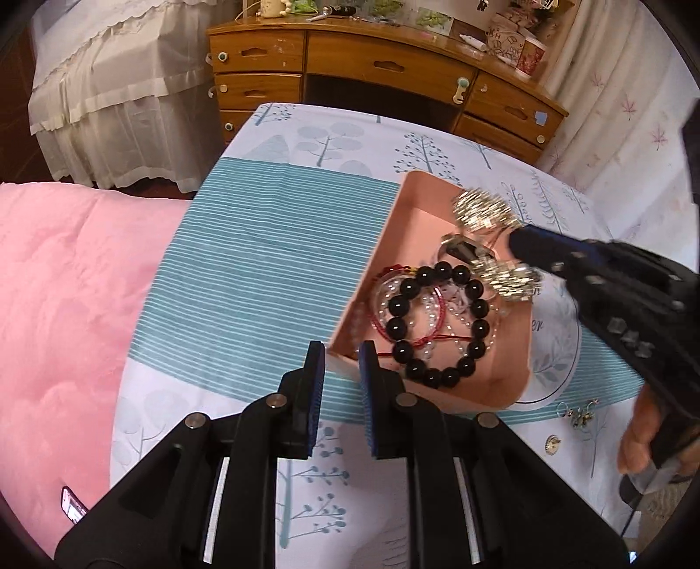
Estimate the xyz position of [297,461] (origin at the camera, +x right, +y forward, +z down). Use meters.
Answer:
(-0.030, 0.143, 0.121)

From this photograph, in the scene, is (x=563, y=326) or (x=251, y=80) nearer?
(x=563, y=326)

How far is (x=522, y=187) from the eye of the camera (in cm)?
31.3

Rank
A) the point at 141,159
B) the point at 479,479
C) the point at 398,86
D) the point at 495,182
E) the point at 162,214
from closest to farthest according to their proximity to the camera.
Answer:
the point at 479,479
the point at 495,182
the point at 162,214
the point at 398,86
the point at 141,159

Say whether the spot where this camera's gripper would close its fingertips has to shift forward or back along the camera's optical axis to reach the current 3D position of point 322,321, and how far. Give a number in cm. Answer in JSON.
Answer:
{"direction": "forward", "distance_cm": 6.1}

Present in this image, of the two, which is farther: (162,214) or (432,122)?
(432,122)

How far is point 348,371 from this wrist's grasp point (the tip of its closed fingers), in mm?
29

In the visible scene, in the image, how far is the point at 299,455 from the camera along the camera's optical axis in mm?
66

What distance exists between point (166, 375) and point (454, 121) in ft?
3.016

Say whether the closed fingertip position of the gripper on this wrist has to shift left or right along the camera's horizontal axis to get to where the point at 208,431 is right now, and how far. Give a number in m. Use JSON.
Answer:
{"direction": "left", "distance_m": 0.039}

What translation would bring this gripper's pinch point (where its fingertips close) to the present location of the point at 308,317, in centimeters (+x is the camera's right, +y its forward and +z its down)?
(-2.5, 6.2, -0.5)

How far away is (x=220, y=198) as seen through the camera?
0.236 metres

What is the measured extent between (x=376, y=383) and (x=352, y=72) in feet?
2.738

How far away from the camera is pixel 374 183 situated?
26.7 cm

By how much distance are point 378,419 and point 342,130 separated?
0.332 metres

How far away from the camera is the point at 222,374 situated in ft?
0.539

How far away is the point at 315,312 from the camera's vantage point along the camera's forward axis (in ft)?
0.638

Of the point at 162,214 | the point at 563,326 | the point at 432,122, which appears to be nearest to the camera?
the point at 563,326

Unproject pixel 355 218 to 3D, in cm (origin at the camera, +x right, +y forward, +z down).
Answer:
(1.0, 24.1, -5.2)

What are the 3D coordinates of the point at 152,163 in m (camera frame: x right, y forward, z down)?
(-0.864, 0.913, -0.510)

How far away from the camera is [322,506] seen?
0.421ft

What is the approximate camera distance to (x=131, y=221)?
364 millimetres

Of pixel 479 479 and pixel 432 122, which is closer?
pixel 479 479

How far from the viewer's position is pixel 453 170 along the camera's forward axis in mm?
299

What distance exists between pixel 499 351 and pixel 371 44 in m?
0.789

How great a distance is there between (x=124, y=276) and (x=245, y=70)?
741 mm

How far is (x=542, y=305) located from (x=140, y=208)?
2.047 ft
